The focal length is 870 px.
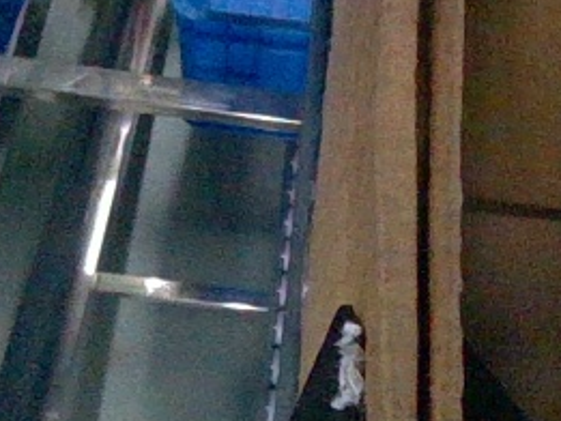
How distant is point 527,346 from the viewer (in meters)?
0.250

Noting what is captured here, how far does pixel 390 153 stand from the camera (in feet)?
0.245

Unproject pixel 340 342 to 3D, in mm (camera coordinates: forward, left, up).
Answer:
(81, -6, -12)

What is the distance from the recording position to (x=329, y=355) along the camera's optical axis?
80 millimetres

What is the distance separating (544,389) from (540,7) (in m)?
0.126

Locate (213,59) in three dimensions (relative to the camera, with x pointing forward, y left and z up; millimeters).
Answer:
(756, 58, 134)

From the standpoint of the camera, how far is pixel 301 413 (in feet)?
0.245

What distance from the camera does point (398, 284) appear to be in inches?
2.94

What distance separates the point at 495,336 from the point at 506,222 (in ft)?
0.128

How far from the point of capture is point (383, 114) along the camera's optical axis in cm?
7.5

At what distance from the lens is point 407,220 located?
0.075 metres

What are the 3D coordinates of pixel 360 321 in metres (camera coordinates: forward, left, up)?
(0.082, -0.007, -0.010)

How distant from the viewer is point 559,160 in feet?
0.890

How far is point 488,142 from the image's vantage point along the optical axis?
10.66 inches
